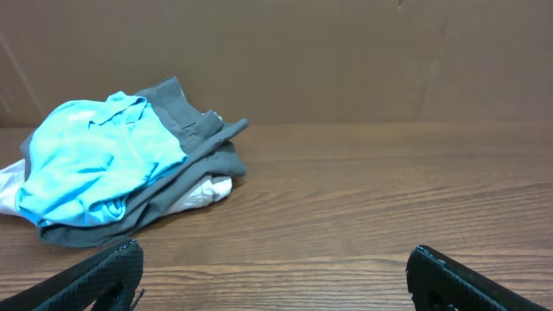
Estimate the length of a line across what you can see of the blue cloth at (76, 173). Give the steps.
Real span ≈ 22.8 cm
Endpoints: (27, 218), (150, 107)
Apparent span = √((150 − 27)² + (218 − 107)²) = 166 px
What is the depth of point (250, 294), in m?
0.267
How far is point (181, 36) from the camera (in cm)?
50.8
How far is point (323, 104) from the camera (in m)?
0.602
